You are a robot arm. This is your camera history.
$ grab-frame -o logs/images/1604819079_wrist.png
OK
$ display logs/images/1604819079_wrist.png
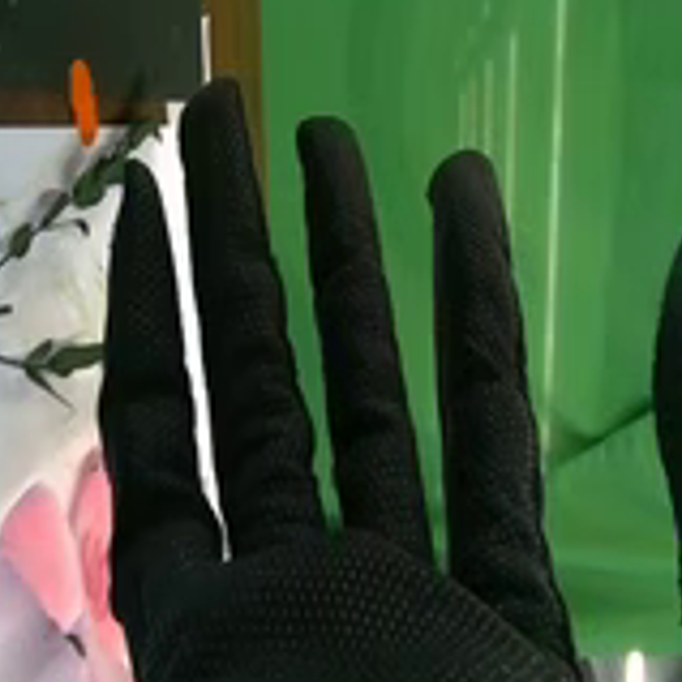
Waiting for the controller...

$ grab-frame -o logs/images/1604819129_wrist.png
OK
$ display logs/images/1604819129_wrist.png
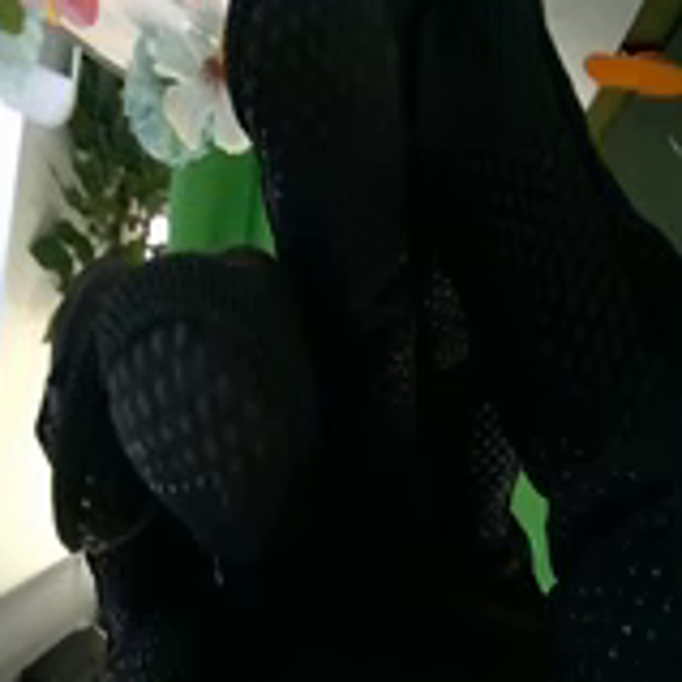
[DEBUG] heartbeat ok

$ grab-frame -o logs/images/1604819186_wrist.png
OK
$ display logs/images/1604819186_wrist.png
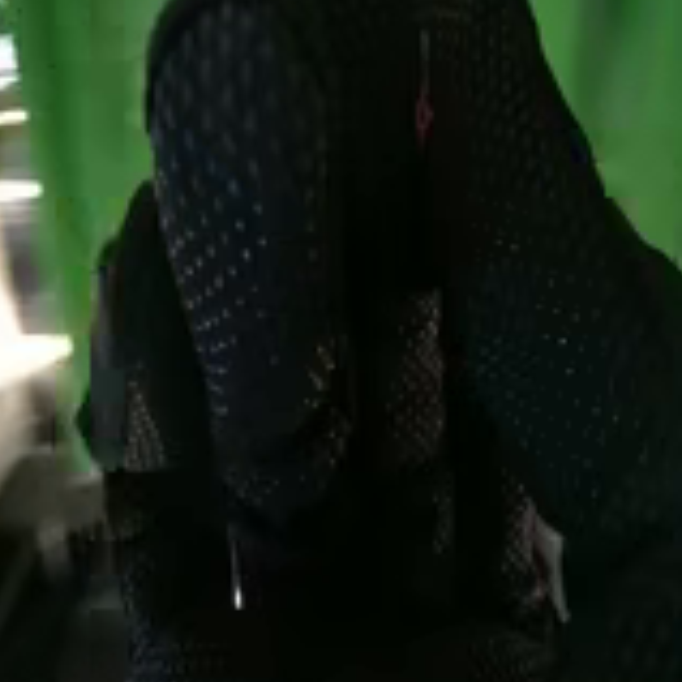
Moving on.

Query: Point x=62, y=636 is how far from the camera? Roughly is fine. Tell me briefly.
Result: Roughly 277 cm.
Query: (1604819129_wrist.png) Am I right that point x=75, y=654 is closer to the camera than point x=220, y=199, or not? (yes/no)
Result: no
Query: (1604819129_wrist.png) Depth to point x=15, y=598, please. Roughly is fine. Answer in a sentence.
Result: It's about 306 cm away.
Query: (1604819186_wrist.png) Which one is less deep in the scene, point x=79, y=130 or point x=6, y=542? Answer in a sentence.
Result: The nearer one is point x=79, y=130.
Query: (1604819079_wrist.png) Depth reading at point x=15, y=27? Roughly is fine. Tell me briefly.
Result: 16 cm or so.
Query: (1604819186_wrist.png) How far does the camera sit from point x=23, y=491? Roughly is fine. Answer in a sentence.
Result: Its depth is about 347 cm.
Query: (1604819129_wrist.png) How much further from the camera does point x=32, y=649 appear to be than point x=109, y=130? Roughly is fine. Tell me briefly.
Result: 44 cm farther.
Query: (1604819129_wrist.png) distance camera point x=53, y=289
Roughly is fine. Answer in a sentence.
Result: The depth is 296 cm.
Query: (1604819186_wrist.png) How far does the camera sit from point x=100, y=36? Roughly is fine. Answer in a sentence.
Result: It's about 110 cm away.
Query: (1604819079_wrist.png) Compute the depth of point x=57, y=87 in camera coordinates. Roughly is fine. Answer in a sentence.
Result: I'd say 18 cm.
